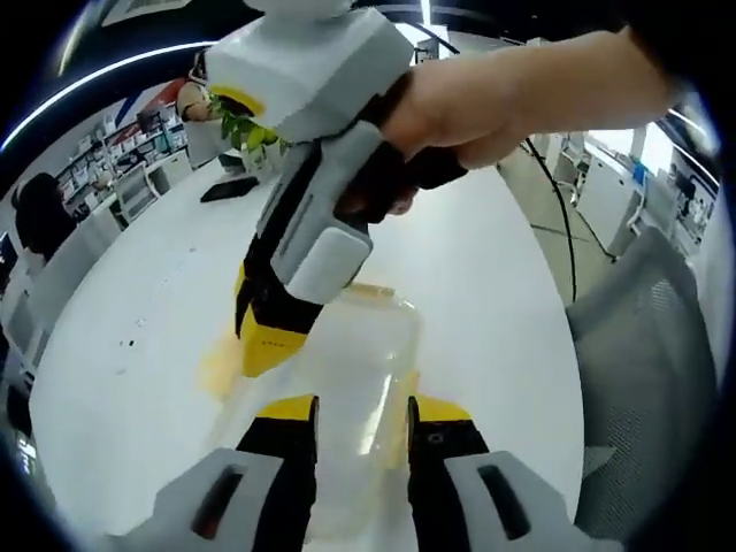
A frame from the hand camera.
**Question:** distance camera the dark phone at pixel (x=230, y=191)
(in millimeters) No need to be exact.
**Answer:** About 512 millimeters.

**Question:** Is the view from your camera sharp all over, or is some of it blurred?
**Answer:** Some of it is blurred, including the area around the clear container between your jaws.

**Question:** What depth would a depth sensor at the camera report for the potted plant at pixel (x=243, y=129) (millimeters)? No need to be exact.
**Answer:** About 449 millimeters.

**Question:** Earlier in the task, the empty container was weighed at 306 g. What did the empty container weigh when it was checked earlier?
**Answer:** The empty container weighed 306 g.

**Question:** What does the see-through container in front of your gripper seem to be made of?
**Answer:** It seems to be made of clear plastic.

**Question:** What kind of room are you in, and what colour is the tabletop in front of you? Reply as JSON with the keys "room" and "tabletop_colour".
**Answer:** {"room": "office or lab", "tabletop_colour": "white"}

